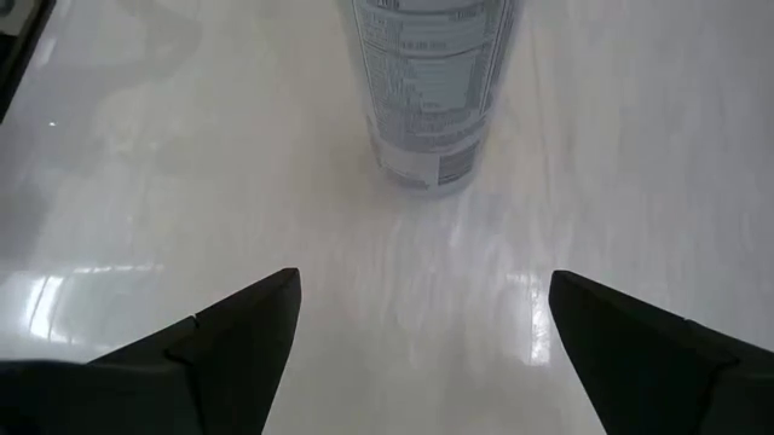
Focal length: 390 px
For the fingers to point straight at the can at pixel column 428, row 44, how much horizontal and vertical travel is needed?
A) right 0cm and up 6cm
B) right 0cm and down 6cm
Answer: A)
How far away from the viewer does the can at pixel column 428, row 44 sit?
A) 19cm
B) 11cm
Answer: B)
